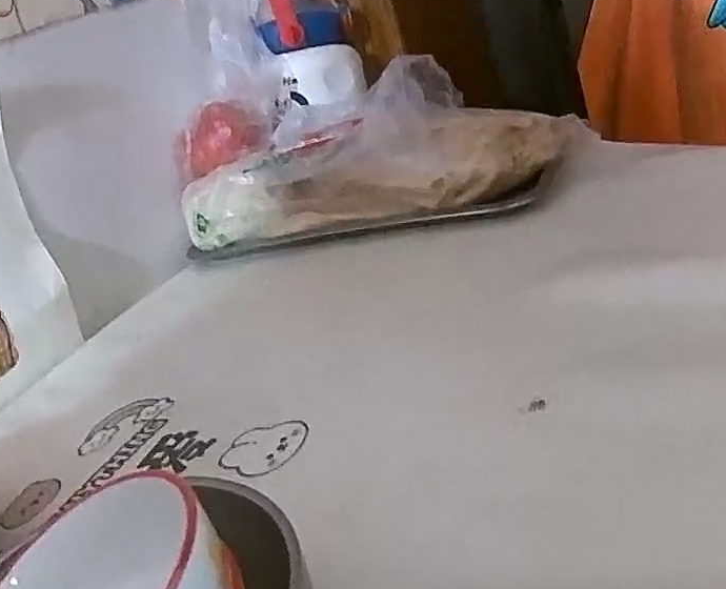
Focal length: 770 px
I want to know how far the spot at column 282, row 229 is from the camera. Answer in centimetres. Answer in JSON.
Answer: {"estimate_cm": 60.2}
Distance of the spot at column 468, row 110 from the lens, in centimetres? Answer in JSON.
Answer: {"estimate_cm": 57.5}
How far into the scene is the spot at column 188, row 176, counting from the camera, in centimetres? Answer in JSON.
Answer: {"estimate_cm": 66.0}
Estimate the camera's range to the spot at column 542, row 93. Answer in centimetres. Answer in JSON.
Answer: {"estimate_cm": 91.0}
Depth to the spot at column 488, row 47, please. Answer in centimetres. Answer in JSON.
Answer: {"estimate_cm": 90.5}
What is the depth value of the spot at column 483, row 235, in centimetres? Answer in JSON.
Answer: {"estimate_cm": 50.8}
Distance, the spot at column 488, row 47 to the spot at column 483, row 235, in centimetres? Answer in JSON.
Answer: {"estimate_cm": 48.0}
